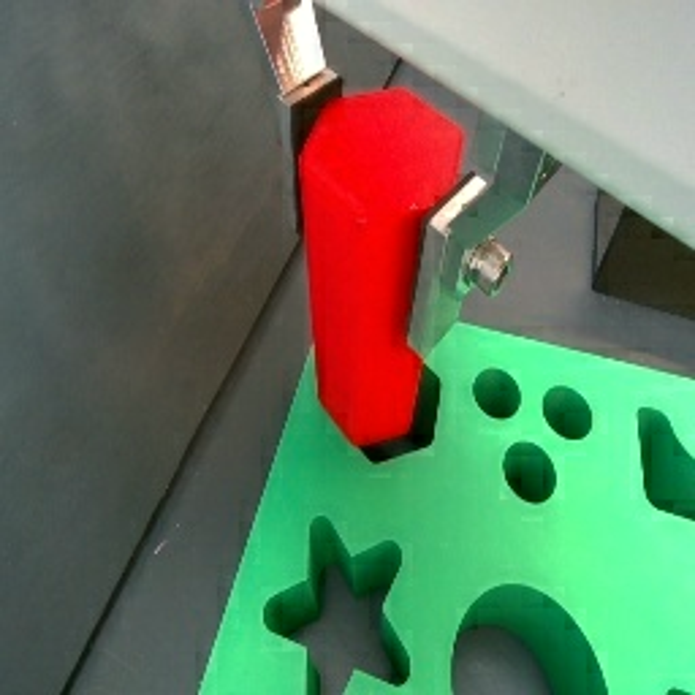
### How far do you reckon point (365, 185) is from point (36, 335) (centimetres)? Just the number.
18.3

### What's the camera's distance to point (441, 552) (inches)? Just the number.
6.7

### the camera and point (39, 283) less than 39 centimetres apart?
Yes.

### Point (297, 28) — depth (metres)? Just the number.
0.123

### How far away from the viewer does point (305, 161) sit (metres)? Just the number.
0.120

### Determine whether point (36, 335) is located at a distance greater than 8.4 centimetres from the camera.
Yes.

